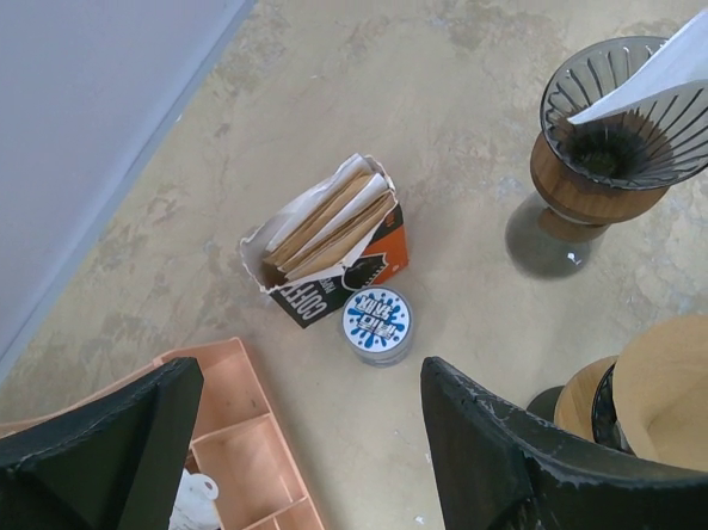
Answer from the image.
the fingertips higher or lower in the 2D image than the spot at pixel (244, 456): Higher.
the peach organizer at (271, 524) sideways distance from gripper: Left: 1.7 inches.
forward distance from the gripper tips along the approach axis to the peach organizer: 1.4 inches.
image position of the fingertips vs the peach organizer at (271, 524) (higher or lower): Higher.
